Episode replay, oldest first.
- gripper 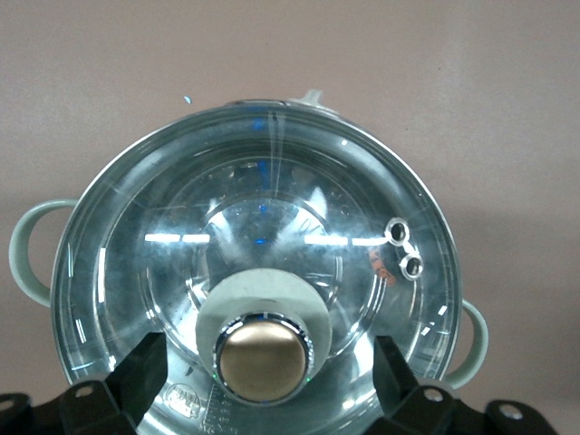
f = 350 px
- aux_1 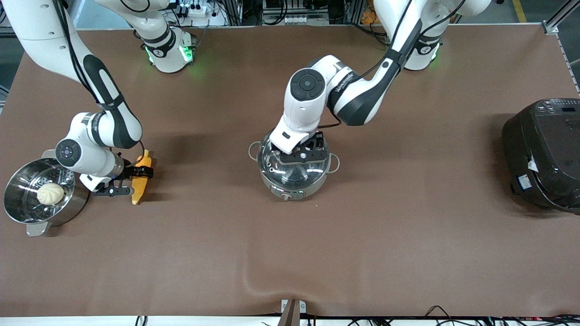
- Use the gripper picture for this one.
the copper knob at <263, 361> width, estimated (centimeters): 3.7
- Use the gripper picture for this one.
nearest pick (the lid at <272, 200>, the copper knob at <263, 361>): copper knob
